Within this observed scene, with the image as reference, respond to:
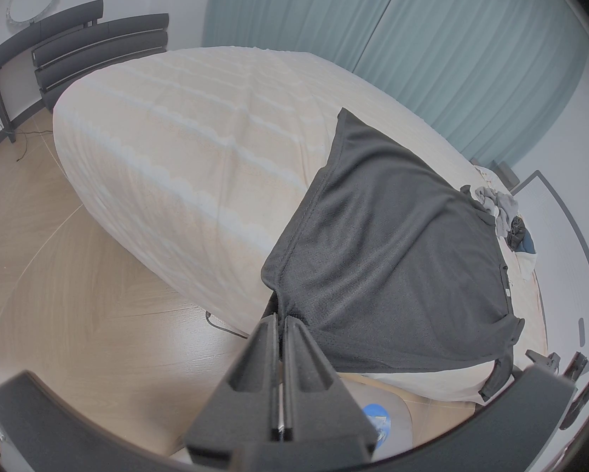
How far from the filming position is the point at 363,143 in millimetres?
272

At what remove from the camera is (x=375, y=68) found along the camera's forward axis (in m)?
1.035

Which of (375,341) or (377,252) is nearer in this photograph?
(375,341)

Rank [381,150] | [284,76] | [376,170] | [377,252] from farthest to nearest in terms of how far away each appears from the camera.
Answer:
[284,76] → [381,150] → [376,170] → [377,252]

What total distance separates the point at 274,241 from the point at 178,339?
0.459m

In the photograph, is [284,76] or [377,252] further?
[284,76]

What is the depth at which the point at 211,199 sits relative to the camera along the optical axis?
147 millimetres

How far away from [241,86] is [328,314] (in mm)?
368

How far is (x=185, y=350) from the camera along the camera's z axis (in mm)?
385

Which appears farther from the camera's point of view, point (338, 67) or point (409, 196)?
point (338, 67)

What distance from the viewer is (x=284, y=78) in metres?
0.358

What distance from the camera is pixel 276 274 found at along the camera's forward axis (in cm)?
12.8

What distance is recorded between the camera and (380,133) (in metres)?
0.323

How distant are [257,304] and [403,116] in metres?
0.923

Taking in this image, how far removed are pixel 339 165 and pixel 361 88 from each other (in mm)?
756

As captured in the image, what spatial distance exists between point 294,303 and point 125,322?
0.539 metres

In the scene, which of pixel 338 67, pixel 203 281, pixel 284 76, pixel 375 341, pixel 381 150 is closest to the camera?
pixel 375 341

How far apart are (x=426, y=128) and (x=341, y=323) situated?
113.6cm

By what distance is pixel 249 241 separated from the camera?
148 mm

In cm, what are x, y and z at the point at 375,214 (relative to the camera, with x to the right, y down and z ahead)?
(9.0, -2.3, 19.6)

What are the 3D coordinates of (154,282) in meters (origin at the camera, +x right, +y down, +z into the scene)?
(-0.393, 0.138, 0.429)

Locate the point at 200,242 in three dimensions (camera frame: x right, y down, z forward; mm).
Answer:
(-85, 6, 155)

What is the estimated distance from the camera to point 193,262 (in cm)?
18.5
